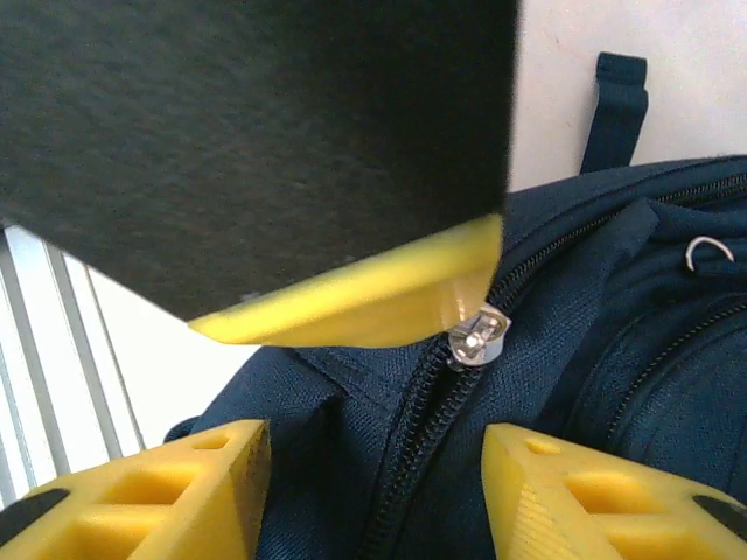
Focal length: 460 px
| gripper translation to the backpack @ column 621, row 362 | 0.059m right, 0.006m up, 0.021m forward |
